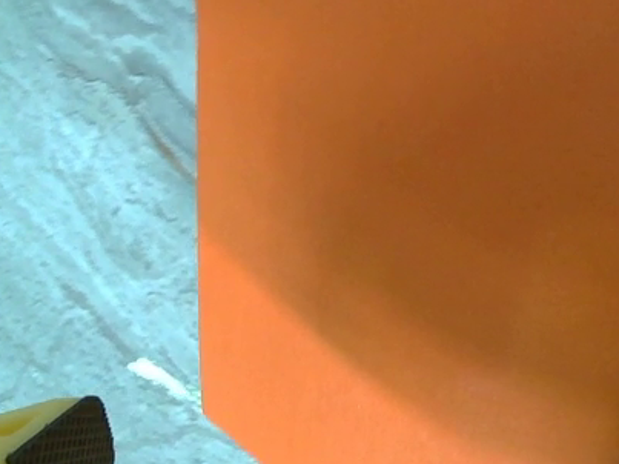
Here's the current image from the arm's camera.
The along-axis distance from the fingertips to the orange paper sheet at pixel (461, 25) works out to 1.2 inches.
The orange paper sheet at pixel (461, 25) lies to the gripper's right.
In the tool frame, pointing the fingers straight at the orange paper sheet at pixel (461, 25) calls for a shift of 0.6 inches to the right and 2.2 inches up.
